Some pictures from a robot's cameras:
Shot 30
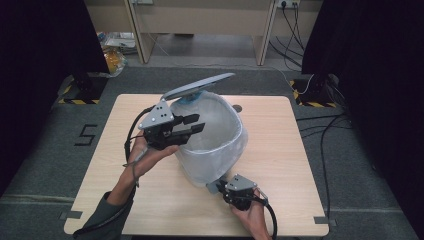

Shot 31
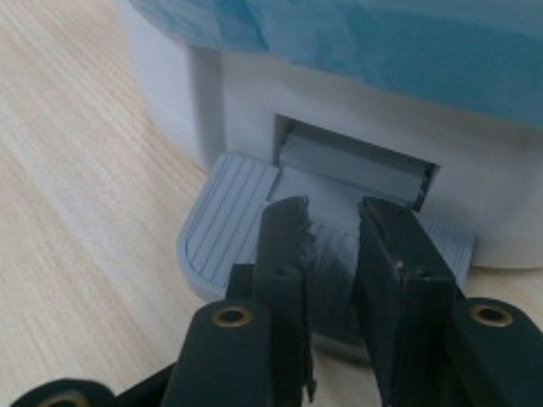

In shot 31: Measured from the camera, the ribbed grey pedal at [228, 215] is 100 millimeters away.
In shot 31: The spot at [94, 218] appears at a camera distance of 135 millimeters.
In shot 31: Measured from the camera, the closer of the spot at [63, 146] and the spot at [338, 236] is the spot at [338, 236].
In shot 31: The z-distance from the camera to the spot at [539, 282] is 128 millimeters.
